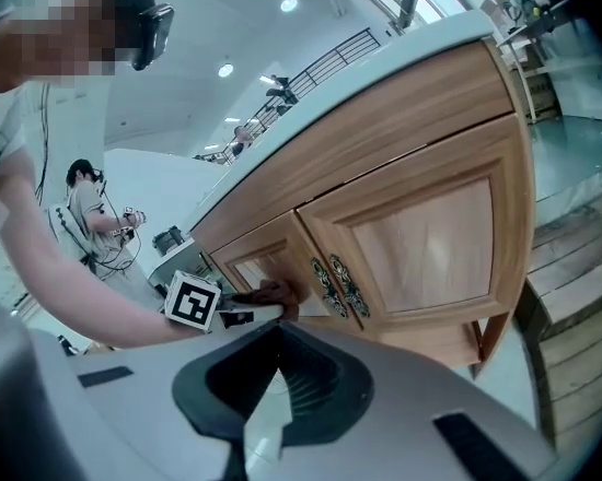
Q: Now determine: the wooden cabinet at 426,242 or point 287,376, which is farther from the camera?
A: the wooden cabinet at 426,242
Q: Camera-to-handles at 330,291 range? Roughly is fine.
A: about 10 inches
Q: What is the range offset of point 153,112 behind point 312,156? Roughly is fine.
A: about 100 inches
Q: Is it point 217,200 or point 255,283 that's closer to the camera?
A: point 217,200
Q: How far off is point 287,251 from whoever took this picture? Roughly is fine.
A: about 10 inches
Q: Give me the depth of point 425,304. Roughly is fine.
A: about 8 inches
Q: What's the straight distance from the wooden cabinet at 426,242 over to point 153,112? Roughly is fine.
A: about 231 inches
